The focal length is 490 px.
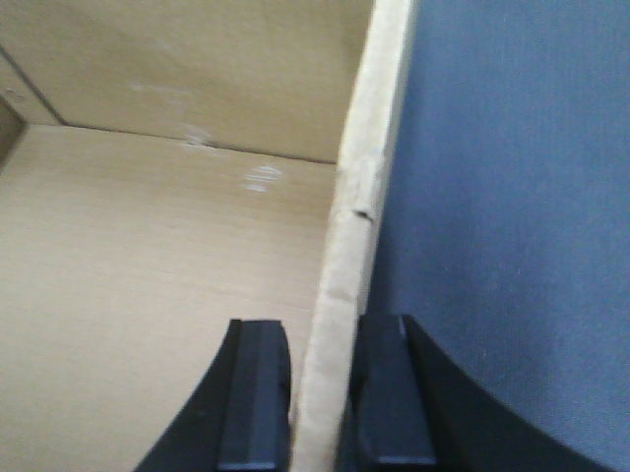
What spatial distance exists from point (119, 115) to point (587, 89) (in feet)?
1.29

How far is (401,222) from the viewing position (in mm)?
370

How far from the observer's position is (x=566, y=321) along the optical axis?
13.70 inches

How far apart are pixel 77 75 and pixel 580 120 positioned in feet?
1.30

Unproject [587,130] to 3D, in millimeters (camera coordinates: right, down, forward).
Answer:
(231, -77, 418)

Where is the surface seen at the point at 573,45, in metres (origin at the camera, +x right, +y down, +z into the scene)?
(0.240, -0.163, 0.457)

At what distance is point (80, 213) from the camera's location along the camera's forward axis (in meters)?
0.35

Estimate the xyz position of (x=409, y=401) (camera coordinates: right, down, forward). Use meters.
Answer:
(0.016, 0.030, 0.081)

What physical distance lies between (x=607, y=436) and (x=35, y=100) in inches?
17.76

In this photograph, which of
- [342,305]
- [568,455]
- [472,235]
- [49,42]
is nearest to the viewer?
[568,455]

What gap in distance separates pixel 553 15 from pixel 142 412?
19.33 inches

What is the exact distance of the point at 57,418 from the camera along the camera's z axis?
282 millimetres

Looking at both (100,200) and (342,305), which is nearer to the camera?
(342,305)

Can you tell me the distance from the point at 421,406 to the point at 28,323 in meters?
0.31

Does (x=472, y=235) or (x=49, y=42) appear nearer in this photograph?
(x=49, y=42)

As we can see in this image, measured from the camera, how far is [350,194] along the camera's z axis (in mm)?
102

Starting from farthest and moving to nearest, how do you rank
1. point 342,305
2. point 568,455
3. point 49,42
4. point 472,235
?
1. point 472,235
2. point 49,42
3. point 342,305
4. point 568,455

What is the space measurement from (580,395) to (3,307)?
379 mm

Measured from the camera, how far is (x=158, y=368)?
289 millimetres

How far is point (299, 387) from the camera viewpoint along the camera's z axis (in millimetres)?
89

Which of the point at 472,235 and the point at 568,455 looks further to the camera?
the point at 472,235

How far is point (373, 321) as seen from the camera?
0.10 metres

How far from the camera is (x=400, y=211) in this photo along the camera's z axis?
372 millimetres
